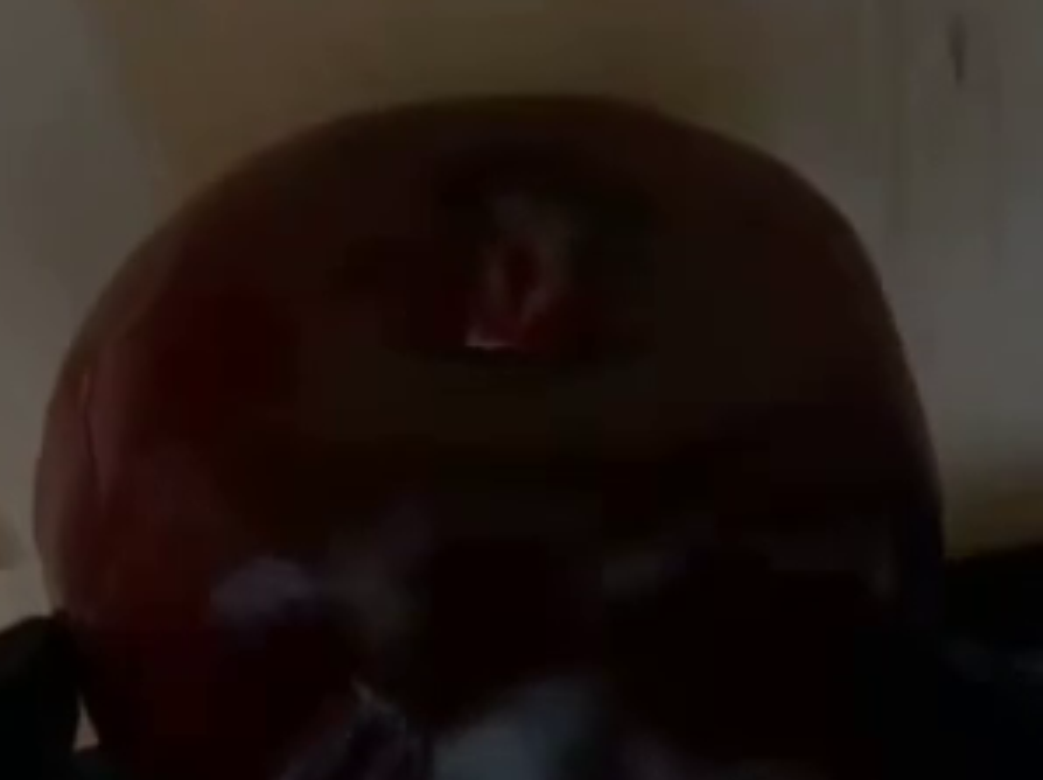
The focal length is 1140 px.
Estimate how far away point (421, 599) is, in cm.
8.7
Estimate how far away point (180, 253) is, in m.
0.101
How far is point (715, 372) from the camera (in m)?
0.093
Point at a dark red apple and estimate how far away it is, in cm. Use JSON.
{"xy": [484, 473], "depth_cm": 8.8}
